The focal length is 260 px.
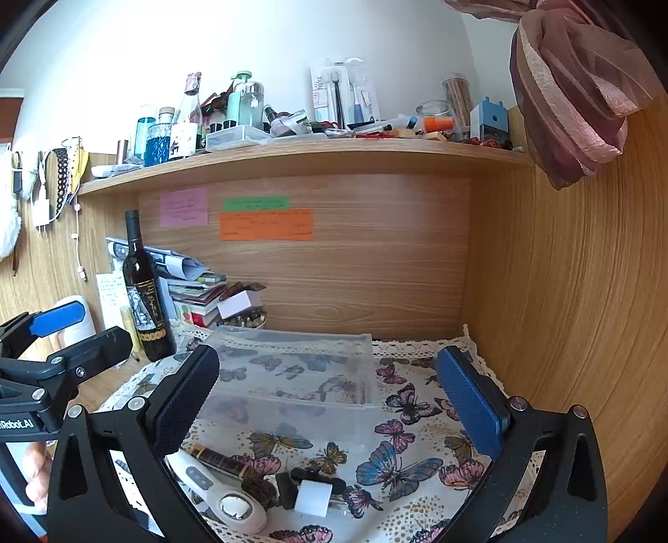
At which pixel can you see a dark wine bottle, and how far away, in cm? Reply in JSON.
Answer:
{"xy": [146, 293], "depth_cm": 37.9}

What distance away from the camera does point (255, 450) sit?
24.9cm

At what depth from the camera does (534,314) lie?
241mm

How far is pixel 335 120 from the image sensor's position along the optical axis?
401 millimetres

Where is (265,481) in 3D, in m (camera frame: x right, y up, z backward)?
(-0.066, -0.216, -0.204)

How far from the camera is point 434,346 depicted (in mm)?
446

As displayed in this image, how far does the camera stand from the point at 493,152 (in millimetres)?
229

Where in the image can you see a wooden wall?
[564, 313]

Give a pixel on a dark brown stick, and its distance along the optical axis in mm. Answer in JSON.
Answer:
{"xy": [221, 462], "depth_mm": 217}

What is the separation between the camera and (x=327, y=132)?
10.42 inches

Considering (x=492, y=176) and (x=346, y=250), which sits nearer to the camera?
(x=492, y=176)

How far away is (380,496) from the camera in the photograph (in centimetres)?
18.9

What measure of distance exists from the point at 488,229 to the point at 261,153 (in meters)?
0.371

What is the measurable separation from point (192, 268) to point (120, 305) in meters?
0.194

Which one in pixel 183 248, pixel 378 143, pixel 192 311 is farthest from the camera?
pixel 183 248

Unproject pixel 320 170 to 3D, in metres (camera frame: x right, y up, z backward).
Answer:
(-0.012, 0.178, -0.405)

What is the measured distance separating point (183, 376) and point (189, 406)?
0.036ft

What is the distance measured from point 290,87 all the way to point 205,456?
651 mm

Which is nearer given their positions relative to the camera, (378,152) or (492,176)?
(378,152)

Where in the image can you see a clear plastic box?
(292, 376)

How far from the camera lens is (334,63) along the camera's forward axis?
364mm

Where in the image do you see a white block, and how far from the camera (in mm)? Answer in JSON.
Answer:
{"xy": [313, 495], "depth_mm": 169}
